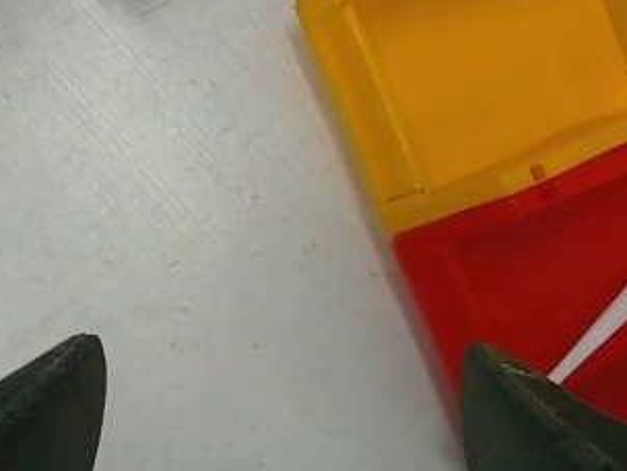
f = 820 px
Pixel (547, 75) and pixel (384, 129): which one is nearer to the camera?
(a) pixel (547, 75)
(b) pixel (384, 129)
b
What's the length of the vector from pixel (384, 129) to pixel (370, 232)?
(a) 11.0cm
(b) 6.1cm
b
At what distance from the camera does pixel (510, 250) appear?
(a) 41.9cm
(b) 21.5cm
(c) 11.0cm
a
